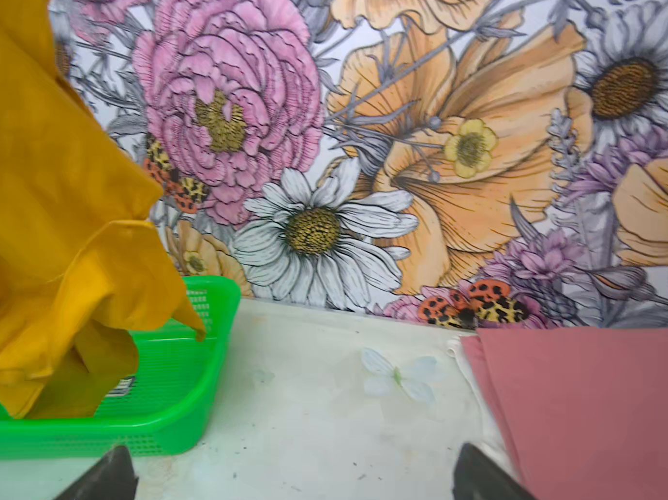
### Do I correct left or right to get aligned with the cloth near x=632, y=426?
right

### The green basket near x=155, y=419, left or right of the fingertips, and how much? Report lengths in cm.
left 12.8

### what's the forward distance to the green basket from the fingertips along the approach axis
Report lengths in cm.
15.9

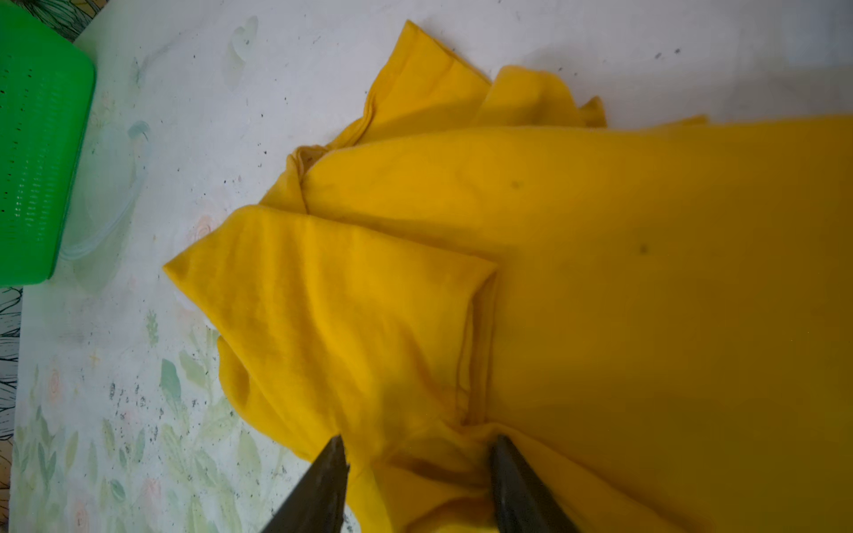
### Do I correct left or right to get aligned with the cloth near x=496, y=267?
right

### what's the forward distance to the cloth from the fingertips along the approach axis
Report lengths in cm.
2.4

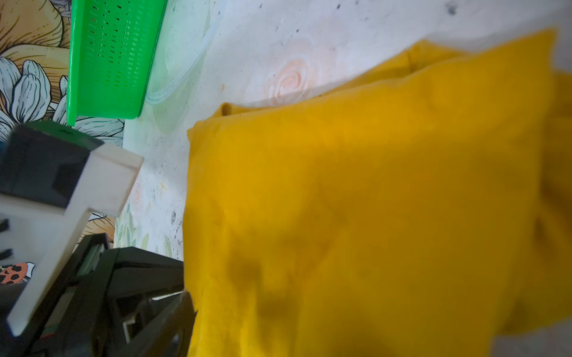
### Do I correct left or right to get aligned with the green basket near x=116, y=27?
left

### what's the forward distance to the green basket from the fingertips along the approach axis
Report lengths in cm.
30.1

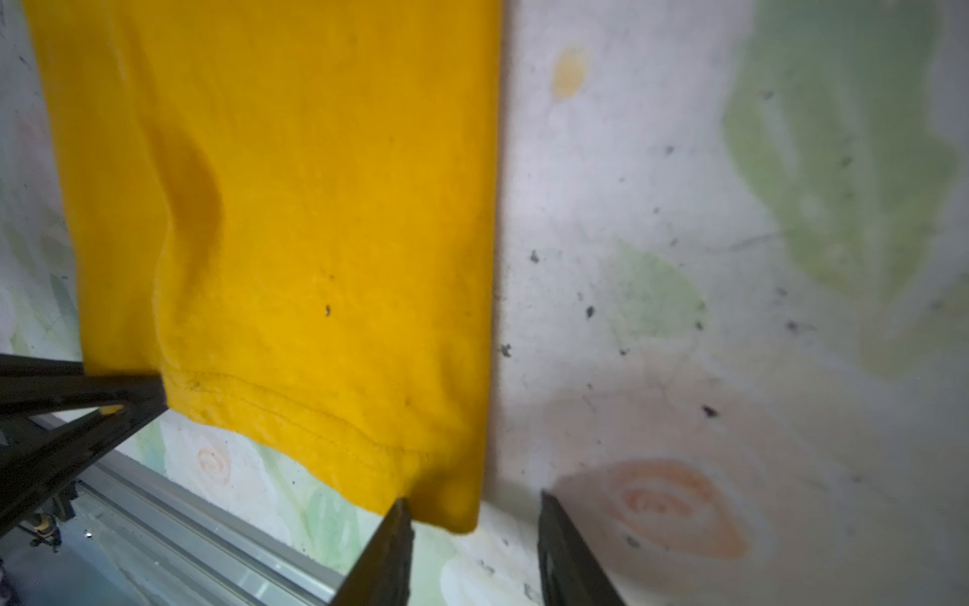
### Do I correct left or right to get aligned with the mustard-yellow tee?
left

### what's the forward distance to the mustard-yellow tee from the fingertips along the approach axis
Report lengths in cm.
4.6

